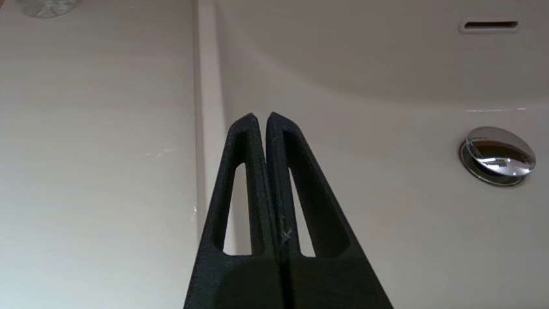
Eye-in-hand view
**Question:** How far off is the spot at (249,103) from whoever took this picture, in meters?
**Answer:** 0.416

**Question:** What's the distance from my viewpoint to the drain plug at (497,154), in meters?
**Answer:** 0.452

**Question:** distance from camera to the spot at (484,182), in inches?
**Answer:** 17.4

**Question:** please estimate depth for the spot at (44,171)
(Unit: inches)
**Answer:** 12.4

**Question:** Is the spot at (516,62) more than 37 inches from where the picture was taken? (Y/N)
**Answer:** N.

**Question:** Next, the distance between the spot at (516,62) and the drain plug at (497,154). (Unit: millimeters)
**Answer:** 117

